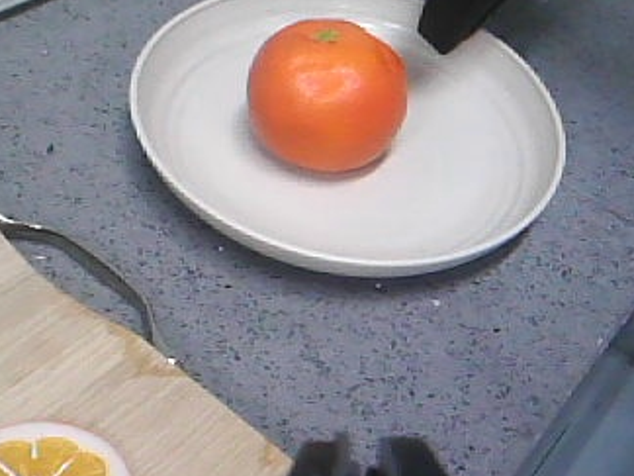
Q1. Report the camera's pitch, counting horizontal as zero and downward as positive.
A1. Approximately 45°.

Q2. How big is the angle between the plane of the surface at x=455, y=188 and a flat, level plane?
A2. Approximately 4°.

